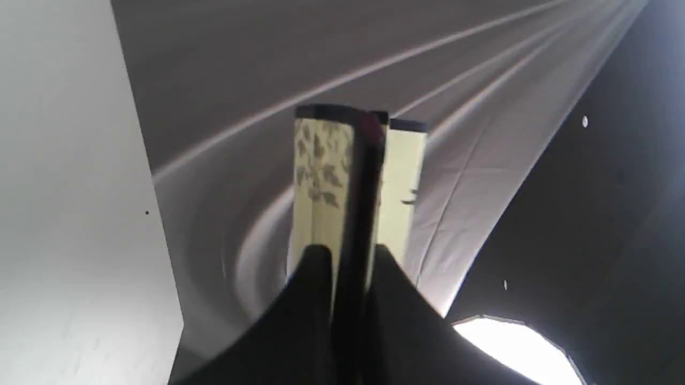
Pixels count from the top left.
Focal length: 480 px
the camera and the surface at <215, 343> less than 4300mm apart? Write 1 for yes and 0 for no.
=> 1
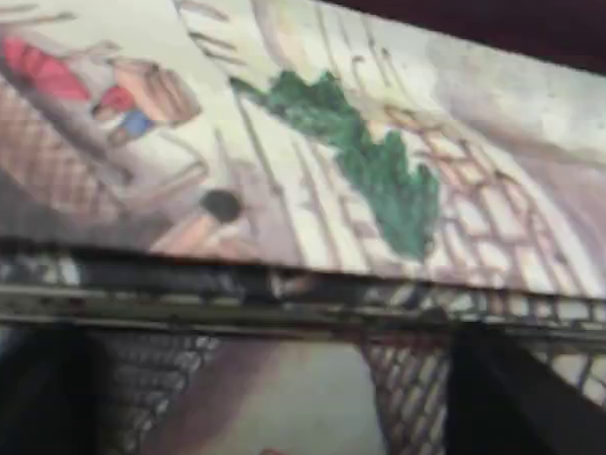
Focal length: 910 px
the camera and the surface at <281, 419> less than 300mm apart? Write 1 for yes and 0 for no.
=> 1
